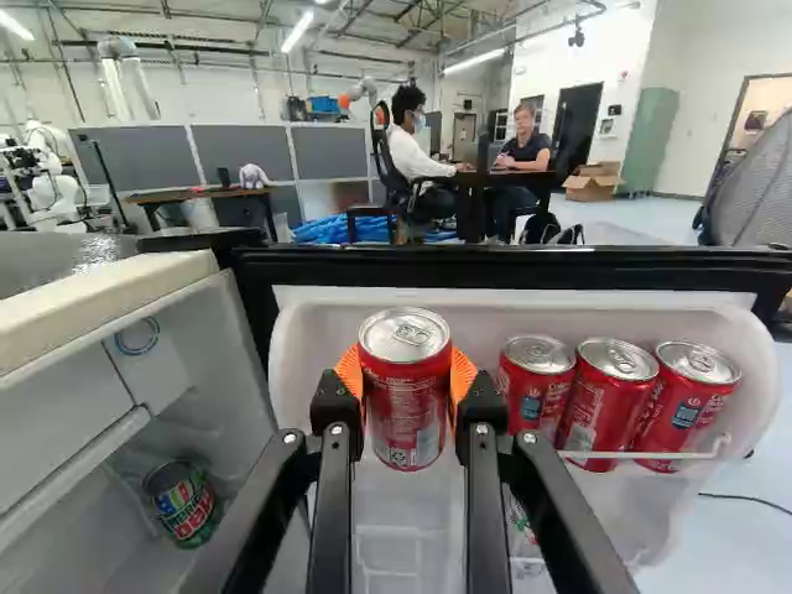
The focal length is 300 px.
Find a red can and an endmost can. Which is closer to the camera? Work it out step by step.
Red can: pixel (616, 371), depth ~ 21.5 cm
Endmost can: pixel (402, 340), depth ~ 16.7 cm
Comparison: 16.7 < 21.5
Answer: endmost can
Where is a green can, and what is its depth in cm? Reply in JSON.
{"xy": [180, 491], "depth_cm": 35.4}
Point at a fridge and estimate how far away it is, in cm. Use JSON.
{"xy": [191, 349], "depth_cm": 30.6}
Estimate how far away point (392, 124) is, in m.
2.023
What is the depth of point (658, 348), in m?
0.233
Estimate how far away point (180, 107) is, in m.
6.161
